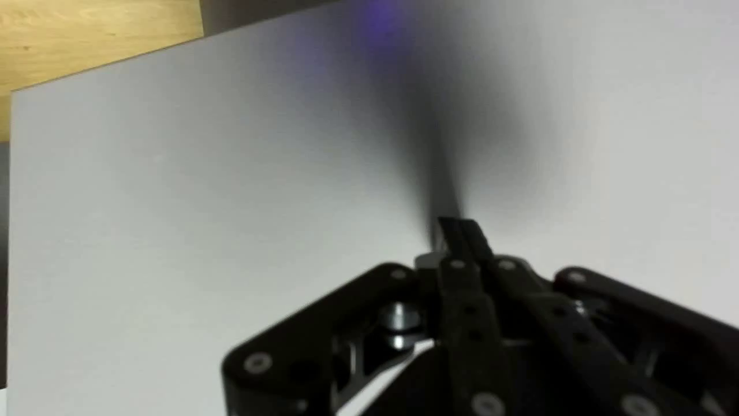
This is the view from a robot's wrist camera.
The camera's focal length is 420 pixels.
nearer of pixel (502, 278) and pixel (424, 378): Pixel (424, 378)
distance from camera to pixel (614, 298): 11.1 cm
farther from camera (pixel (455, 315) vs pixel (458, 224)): Pixel (458, 224)
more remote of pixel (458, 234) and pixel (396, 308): Pixel (458, 234)
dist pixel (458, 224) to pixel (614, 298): 6.5 cm
